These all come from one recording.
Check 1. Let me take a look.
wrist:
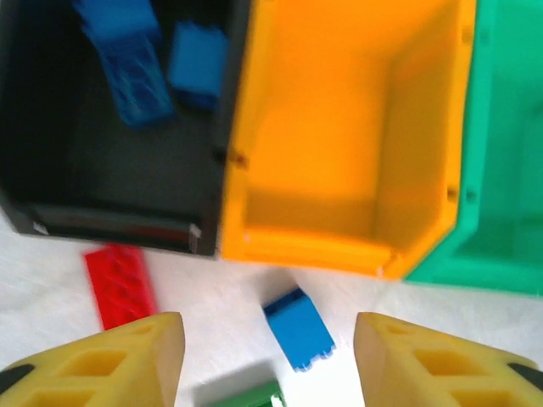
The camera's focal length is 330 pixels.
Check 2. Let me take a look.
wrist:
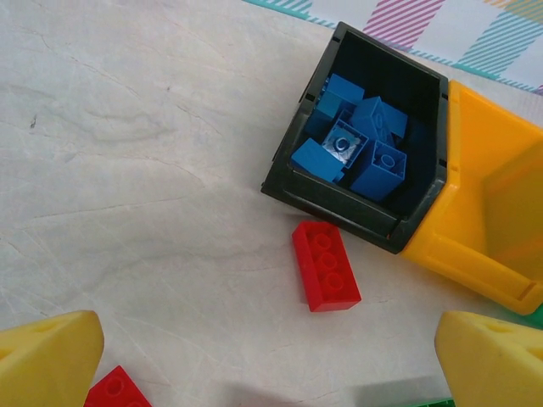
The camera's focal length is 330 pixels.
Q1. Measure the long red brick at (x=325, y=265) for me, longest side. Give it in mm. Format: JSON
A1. {"estimate_mm": 67}

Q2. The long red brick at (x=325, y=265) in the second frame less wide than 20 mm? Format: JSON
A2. {"estimate": false}

